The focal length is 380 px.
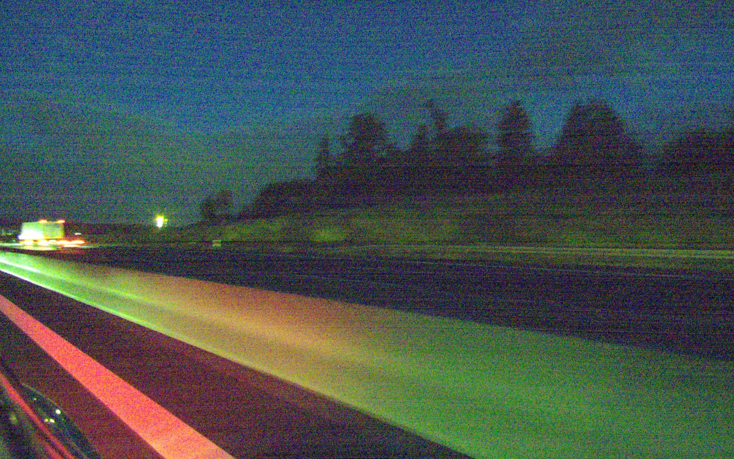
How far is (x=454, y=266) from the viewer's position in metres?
17.2

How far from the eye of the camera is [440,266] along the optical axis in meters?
17.4

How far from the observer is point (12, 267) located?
15.2m

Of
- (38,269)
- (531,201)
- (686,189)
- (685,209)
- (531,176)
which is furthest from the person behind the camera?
(531,176)

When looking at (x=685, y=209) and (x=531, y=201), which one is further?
(x=531, y=201)

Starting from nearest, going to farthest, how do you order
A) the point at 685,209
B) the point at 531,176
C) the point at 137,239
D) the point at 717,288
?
the point at 717,288 < the point at 685,209 < the point at 531,176 < the point at 137,239

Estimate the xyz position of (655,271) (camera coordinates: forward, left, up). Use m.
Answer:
(14.15, -10.93, -1.57)

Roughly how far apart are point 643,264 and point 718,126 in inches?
1085

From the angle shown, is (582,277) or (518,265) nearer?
(582,277)

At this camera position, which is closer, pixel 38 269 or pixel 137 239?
pixel 38 269

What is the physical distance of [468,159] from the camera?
164 feet

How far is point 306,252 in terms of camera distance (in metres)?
30.8

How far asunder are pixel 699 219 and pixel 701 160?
19.3 m

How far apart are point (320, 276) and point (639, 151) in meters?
48.1

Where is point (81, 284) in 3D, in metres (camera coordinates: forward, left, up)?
(9.03, 6.63, -1.28)

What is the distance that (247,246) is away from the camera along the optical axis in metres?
42.4

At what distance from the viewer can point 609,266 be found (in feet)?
53.5

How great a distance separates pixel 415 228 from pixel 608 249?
49.6 feet

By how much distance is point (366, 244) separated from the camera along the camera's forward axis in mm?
31822

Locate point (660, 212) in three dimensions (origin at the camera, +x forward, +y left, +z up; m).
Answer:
(21.37, -16.75, 0.85)

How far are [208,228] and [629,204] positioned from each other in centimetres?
5104

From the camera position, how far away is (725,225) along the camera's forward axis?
1873 centimetres

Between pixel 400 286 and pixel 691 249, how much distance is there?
1298 centimetres
